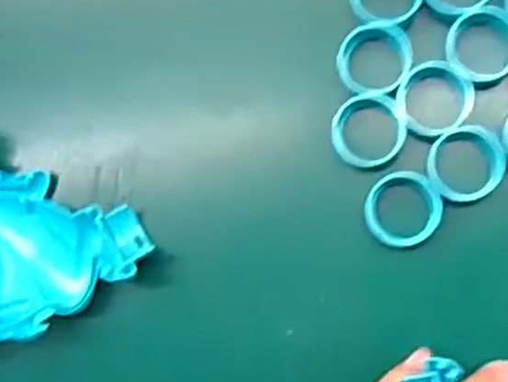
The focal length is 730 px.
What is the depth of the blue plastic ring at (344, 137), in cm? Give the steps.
Edge pixels: (330, 131), (407, 131)
Real size ≈ 2.8 cm
Size in the image = 407 - 330 = 77 px
Depth = focal length × real size / size in the image = 730 × 2.8 / 77 = 26.5 cm
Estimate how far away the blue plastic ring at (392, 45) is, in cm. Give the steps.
Edge pixels: (335, 58), (413, 58)
Real size ≈ 2.8 cm
Size in the image = 413 - 335 = 78 px
Depth = focal length × real size / size in the image = 730 × 2.8 / 78 = 26.2 cm
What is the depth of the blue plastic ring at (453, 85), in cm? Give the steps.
Edge pixels: (395, 99), (474, 99)
Real size ≈ 2.9 cm
Size in the image = 474 - 395 = 79 px
Depth = focal length × real size / size in the image = 730 × 2.9 / 79 = 26.8 cm
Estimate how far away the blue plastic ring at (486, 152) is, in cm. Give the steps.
Edge pixels: (425, 164), (507, 164)
Real size ≈ 2.9 cm
Size in the image = 507 - 425 = 82 px
Depth = focal length × real size / size in the image = 730 × 2.9 / 82 = 25.8 cm
